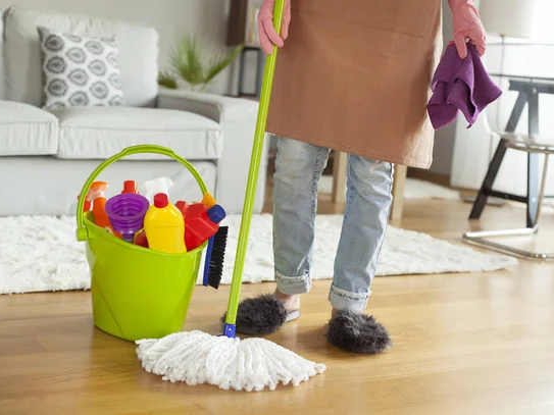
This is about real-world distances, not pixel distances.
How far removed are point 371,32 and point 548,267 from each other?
1.49 metres

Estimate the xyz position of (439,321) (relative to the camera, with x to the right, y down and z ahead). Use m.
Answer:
(0.40, 0.28, 2.13)

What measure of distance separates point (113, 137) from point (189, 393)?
176 centimetres

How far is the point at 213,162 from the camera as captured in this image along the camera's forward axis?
3356 mm

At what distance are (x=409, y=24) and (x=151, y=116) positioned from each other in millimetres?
1629

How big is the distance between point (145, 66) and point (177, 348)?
2332mm

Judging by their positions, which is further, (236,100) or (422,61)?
(236,100)

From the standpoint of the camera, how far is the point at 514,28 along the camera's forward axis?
14.3ft

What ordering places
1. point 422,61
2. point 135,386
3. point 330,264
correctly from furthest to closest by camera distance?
point 330,264, point 422,61, point 135,386

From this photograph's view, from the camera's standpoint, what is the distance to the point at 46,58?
11.1ft

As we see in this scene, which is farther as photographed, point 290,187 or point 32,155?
point 32,155

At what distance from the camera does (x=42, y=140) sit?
9.77ft

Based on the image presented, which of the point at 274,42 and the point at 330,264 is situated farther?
the point at 330,264

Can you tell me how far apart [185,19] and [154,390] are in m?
3.69

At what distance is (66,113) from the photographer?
10.2 feet

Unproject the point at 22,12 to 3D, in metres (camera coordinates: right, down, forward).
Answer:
(-1.04, -0.80, 3.50)

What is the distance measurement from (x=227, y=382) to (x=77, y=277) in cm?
81

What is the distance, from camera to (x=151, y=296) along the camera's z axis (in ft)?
5.54

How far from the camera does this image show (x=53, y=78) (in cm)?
337

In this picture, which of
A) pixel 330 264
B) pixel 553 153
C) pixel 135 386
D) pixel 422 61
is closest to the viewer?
pixel 135 386

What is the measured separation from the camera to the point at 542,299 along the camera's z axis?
246 cm

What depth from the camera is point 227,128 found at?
131 inches

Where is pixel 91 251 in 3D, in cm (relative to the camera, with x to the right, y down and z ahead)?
(-38, 9, 175)
